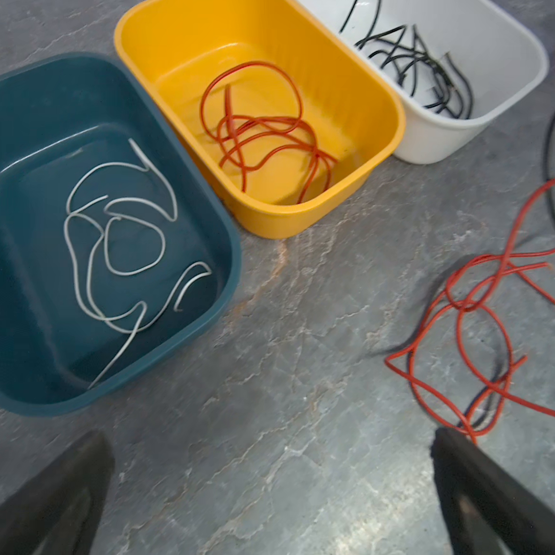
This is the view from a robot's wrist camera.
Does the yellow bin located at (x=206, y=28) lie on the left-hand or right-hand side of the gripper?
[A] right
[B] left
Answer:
[B] left
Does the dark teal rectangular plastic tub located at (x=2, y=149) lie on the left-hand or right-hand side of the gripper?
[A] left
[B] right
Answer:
[A] left
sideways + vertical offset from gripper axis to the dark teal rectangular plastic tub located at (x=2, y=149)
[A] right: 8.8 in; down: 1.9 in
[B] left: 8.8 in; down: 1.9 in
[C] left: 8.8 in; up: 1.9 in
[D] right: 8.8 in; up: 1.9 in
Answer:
[C] left: 8.8 in; up: 1.9 in
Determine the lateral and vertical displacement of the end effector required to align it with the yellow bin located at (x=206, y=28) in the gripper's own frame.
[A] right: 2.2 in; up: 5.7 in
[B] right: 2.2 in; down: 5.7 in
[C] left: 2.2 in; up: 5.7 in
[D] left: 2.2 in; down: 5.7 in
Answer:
[C] left: 2.2 in; up: 5.7 in
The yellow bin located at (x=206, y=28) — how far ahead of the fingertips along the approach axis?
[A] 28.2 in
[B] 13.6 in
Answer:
[B] 13.6 in
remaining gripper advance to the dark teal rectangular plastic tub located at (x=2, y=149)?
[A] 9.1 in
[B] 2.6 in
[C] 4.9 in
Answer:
[A] 9.1 in
